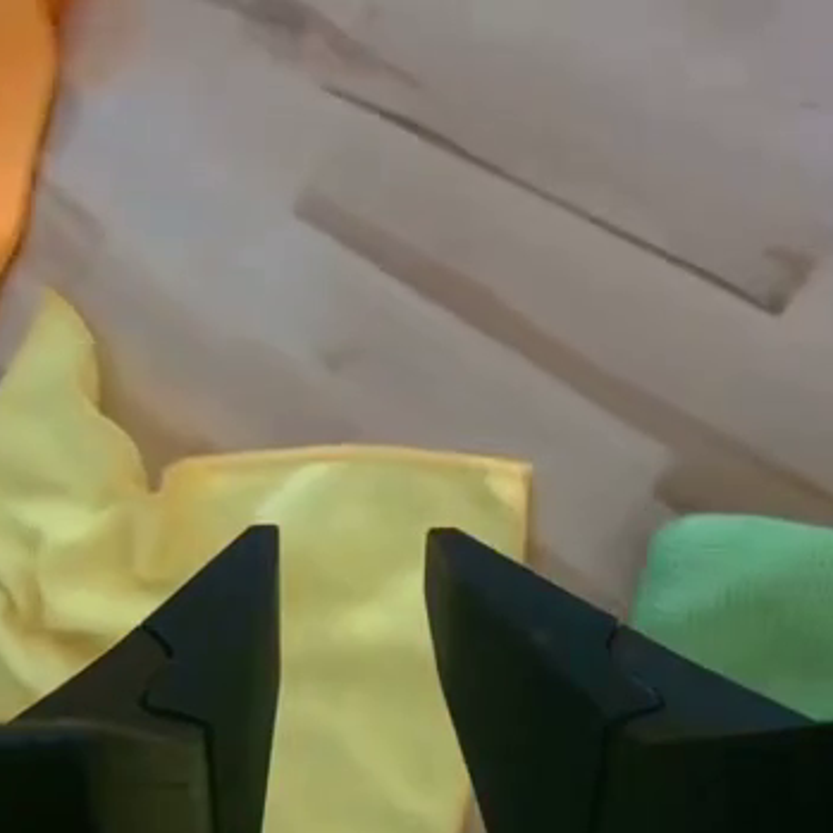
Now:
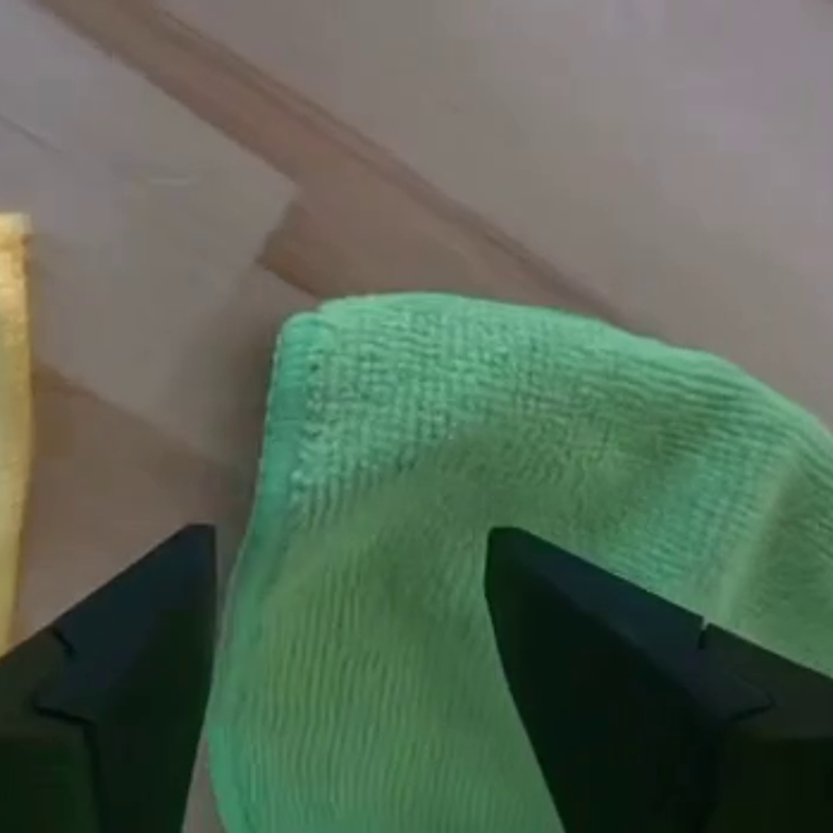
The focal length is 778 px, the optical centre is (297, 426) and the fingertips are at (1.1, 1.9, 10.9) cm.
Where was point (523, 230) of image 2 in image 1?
[828, 481]
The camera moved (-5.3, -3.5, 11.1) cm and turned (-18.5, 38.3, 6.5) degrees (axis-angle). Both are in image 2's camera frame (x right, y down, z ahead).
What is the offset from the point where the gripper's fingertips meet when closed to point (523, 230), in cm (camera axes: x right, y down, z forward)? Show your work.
In image 1: (828, 481)
Lens distortion: small
Corrected for the turn = (828, 481) rotated by (18.5, -38.3, -6.5) degrees = (235, 205)
Disparity in x = 235 - 523 = -288 px
Pixels from centre = 235 - 297 = -62 px
Depth = (focal length × move right - pixels from centre × move ahead) / disparity = (778 × (-5.3) - (-62) × 11.1) / (-288) = (-4123.4 - (-688.2)) / (-288) = -3435.2 / (-288) = 11.9 cm
Right of the camera = (x - centre x) × depth / focal length = (523 - 297) × 11.9 / 778 = 3.5 cm
Down from the camera = (y - centre y) × depth / focal length = (230 - 426) × 11.9 / 778 = -3.0 cm
From the fingertips = (right, down, depth) - fingertips = (3.5, -3.0, 11.9) - (1.1, 1.9, 10.9) = (2.4, -4.9, 1.0) cm
Would the fingertips close on that exact spot? no
